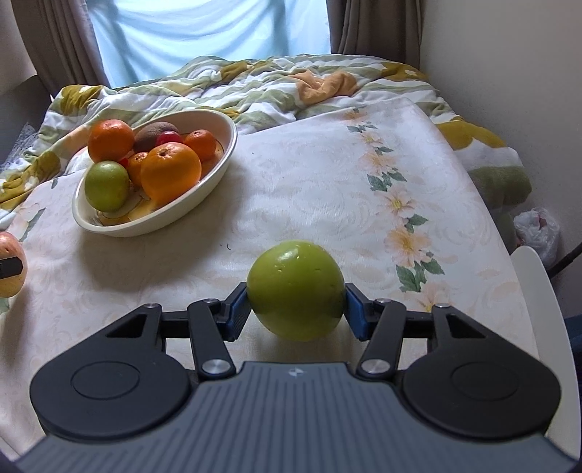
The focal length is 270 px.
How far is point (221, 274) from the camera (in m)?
0.187
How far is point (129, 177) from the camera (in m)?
0.233
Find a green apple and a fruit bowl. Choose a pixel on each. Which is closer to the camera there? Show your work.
Green apple: pixel (295, 289), depth ≈ 10.9 cm
Fruit bowl: pixel (191, 120), depth ≈ 29.9 cm
Comparison: 10.9 < 29.9
Closer to the camera: green apple
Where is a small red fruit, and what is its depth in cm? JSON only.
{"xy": [166, 136], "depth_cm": 23.7}
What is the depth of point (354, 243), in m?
0.195
